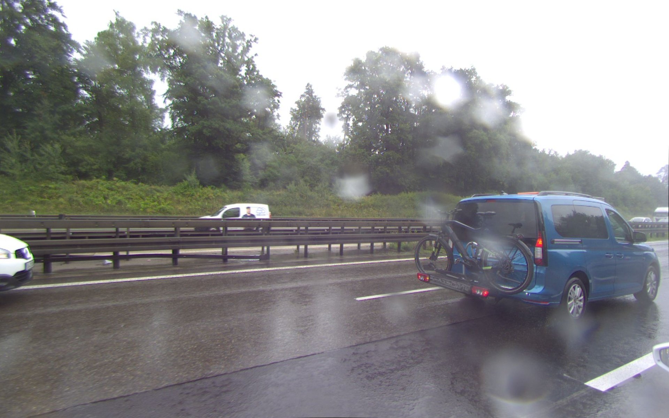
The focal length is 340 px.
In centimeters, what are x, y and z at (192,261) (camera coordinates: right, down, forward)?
(-394, 132, 935)

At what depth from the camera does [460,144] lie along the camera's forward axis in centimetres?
5732

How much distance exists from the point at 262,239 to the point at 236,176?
3861cm

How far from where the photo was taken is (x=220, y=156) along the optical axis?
4238 cm

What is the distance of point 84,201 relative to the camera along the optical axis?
96.3ft

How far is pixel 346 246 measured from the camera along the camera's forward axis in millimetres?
13762

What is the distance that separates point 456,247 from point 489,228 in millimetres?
709

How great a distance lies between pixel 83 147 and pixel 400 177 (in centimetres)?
4182

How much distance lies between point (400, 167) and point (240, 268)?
161 ft

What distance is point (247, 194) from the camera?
123 ft

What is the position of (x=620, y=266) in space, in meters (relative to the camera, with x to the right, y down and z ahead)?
(4.59, 0.86, 5.55)

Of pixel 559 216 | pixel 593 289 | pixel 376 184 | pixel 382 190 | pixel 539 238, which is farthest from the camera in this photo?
pixel 376 184

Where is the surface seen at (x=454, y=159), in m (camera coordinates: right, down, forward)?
(20.39, -8.68, 59.39)

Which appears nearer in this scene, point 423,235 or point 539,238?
point 539,238

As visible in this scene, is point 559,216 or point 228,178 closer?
point 559,216

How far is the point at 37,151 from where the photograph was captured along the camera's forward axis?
3522 cm

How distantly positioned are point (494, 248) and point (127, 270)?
8217mm

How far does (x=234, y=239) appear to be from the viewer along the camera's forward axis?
9.76 m

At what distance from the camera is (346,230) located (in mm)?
13859

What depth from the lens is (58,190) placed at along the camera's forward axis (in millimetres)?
28848

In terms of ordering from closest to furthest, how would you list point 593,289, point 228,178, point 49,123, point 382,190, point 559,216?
point 559,216
point 593,289
point 49,123
point 228,178
point 382,190

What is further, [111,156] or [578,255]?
[111,156]

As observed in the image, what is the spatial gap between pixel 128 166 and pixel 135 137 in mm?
3421
